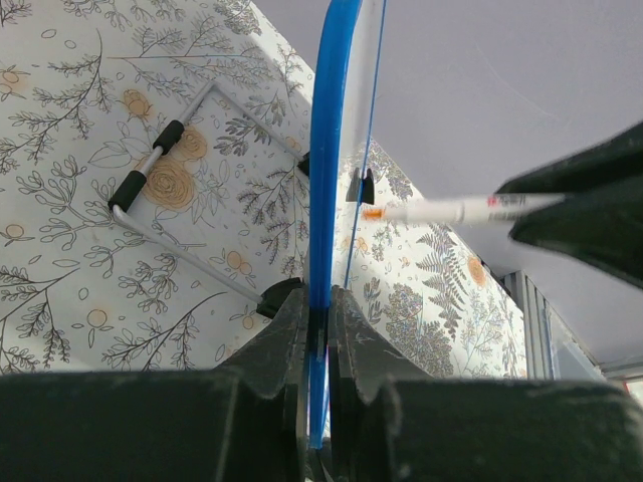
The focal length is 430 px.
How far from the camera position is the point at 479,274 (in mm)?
552

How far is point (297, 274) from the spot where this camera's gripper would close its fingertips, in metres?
0.170

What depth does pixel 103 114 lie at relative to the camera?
0.259 m

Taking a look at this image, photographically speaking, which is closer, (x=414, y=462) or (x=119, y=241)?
(x=414, y=462)

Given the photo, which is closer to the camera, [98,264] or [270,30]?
[98,264]

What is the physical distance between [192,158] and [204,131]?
28 millimetres

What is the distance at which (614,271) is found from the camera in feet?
0.549

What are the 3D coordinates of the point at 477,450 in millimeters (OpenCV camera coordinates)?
(11, 15, 31)

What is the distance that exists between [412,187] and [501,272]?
263 millimetres

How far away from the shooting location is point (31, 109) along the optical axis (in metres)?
0.230

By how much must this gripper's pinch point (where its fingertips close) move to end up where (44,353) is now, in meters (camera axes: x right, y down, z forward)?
(-0.124, 0.030, 0.043)

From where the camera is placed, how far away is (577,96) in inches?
18.88

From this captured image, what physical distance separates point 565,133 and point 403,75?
0.207 metres

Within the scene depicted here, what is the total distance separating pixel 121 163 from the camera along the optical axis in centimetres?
25.5

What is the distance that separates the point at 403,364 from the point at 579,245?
113 mm

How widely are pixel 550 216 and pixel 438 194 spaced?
1.457ft

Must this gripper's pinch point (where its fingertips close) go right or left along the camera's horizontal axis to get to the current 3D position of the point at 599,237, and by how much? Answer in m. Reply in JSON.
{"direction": "right", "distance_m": 0.102}

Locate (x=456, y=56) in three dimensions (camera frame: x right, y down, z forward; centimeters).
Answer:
(15.2, -20.8, 48.3)

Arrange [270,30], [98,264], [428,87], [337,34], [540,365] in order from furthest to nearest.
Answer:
[540,365]
[428,87]
[270,30]
[98,264]
[337,34]

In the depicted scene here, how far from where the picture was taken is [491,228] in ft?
2.009

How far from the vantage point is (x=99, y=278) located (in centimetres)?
22.1

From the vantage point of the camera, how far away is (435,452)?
0.031 m

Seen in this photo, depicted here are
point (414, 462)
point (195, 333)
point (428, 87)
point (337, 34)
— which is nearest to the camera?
point (414, 462)

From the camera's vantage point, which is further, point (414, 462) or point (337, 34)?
point (337, 34)

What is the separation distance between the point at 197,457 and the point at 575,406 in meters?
0.029

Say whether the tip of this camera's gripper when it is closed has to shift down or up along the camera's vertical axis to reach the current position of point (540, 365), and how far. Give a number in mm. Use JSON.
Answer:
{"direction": "down", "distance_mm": 148}

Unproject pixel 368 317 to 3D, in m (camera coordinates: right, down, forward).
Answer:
(0.039, 0.065, 0.361)
